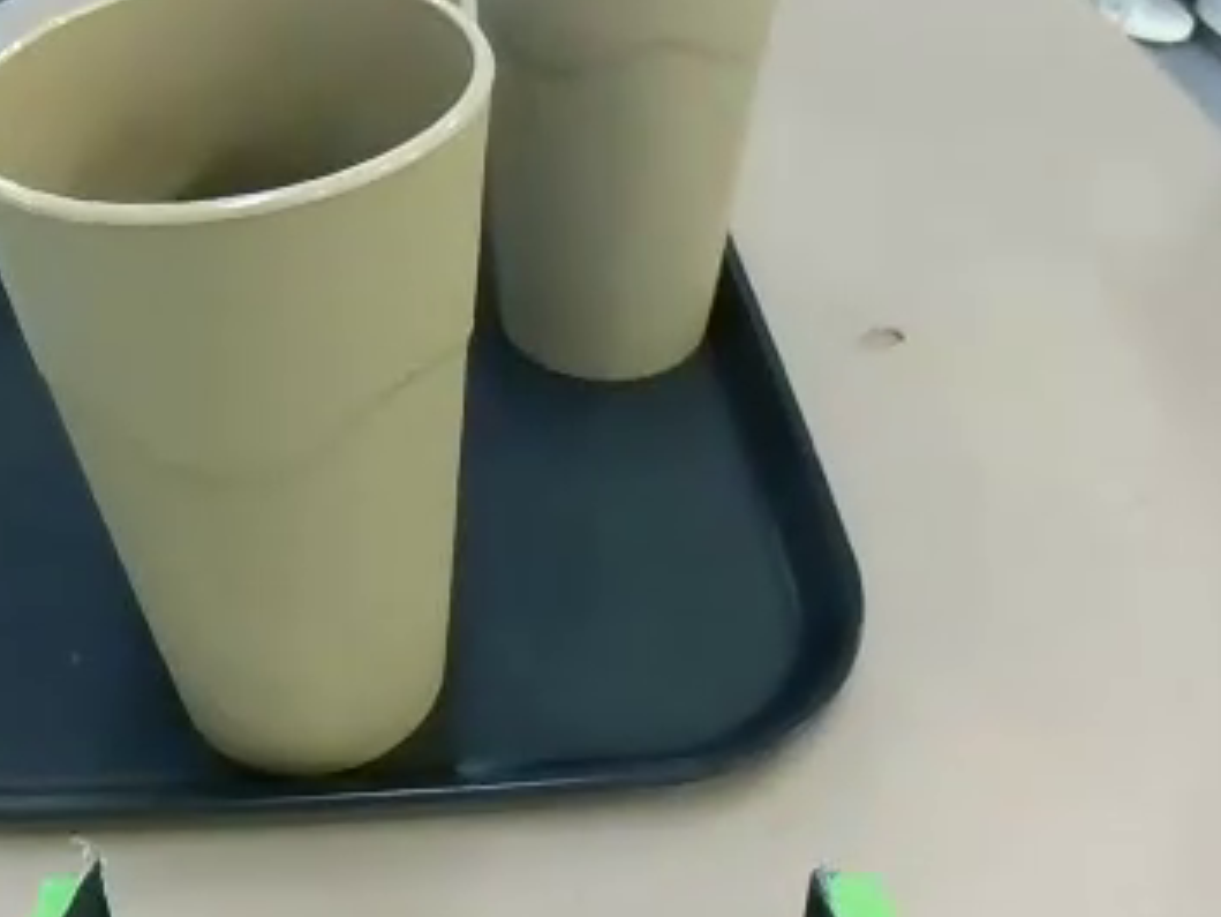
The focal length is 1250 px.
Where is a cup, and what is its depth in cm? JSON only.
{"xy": [268, 237], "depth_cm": 16.2}
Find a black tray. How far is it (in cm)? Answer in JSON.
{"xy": [658, 596], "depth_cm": 31.7}
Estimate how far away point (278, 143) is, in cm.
23.6
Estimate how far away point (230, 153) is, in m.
0.238
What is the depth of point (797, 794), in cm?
27.9
